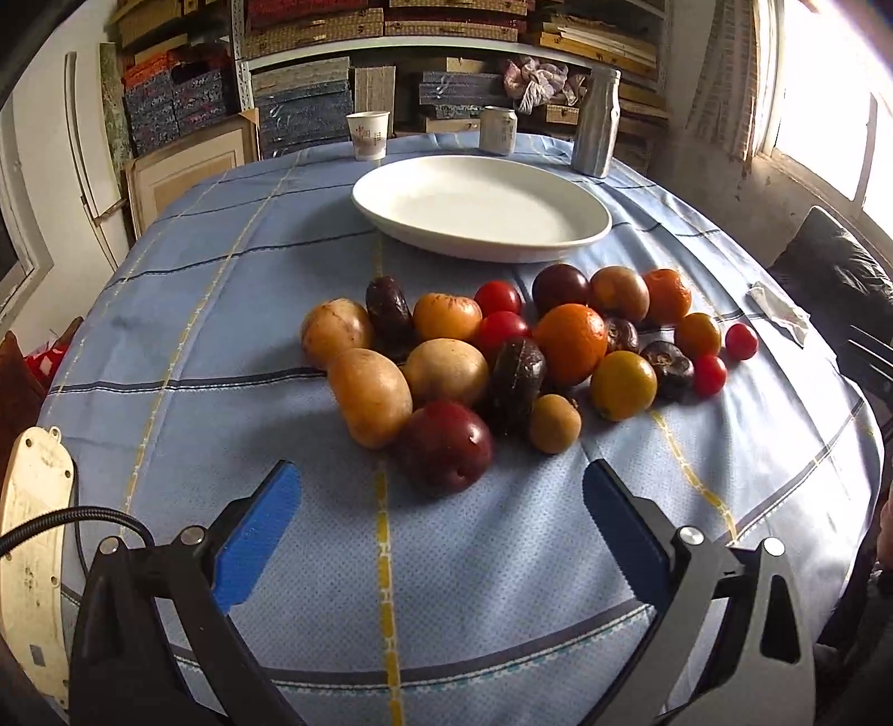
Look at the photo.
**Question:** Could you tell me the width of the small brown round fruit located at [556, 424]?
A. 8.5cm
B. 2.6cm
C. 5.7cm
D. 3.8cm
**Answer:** B. 2.6cm

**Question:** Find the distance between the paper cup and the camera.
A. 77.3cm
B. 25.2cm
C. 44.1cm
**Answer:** C. 44.1cm

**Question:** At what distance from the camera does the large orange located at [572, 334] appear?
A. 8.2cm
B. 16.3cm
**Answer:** B. 16.3cm

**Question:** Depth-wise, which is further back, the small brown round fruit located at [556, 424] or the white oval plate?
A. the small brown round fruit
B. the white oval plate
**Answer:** B. the white oval plate

